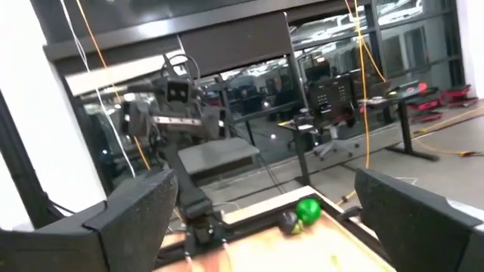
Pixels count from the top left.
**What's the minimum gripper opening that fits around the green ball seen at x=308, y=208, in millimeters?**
65

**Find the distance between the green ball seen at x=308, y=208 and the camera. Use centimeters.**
67.6

